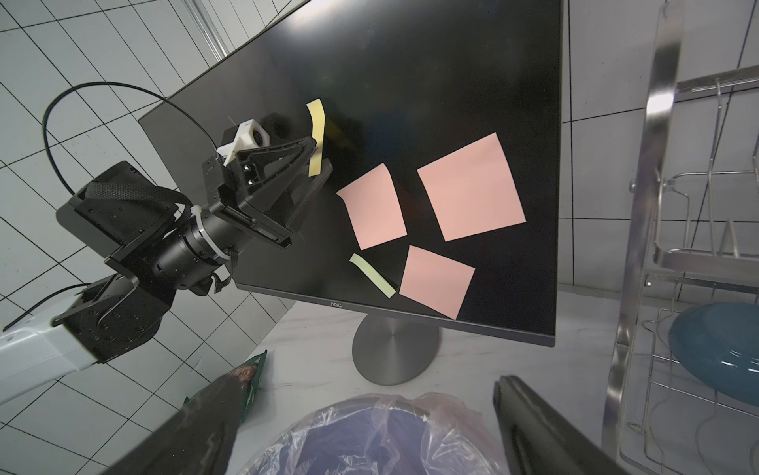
Please say if the yellow strip located at (357, 259) is on the left or right of the tool. left
Can you tell me how I should move the hand, sideways, vertically and forward or back, to get to the pink sticky note located at (467, 180) (centimeters)? 9.1 to the right; 2.1 up; 18.5 forward
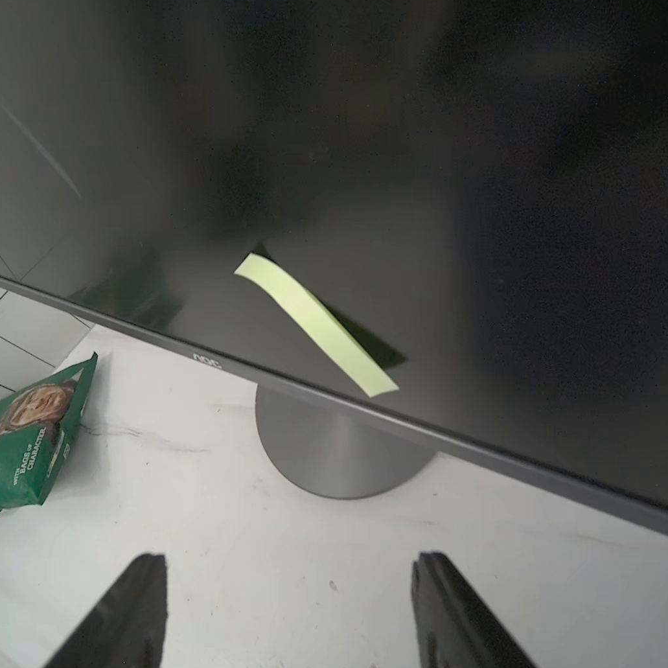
Please say if the yellow strip located at (258, 269) is on the left or right of the tool. left
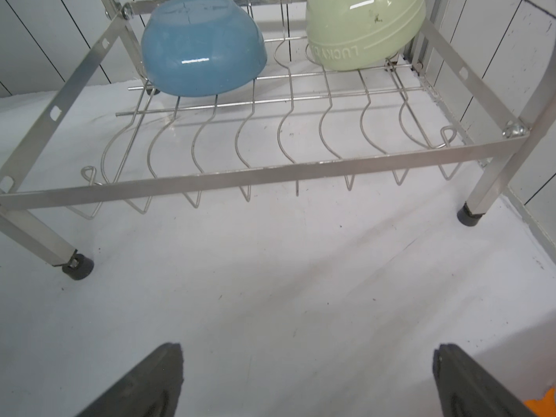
Please say if the green bowl located at (365, 8) is on the left or right of the tool. right
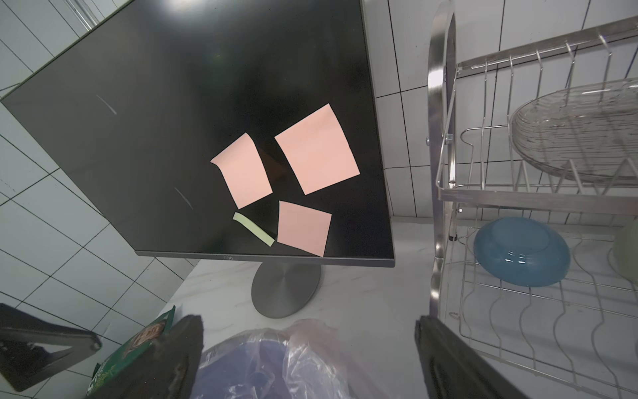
Please say if the green sticky note located at (238, 216) is on the left or right of the tool. left
